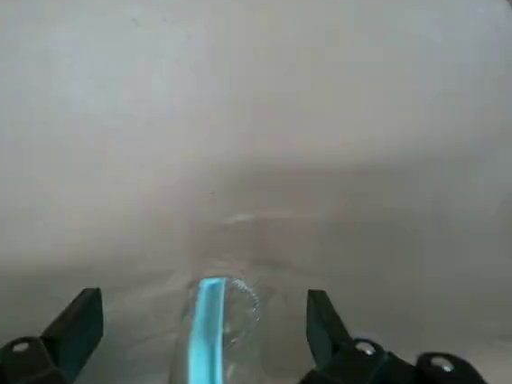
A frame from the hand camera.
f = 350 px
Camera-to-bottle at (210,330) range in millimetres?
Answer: 257 millimetres.
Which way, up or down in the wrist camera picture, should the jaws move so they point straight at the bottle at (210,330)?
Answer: Down.
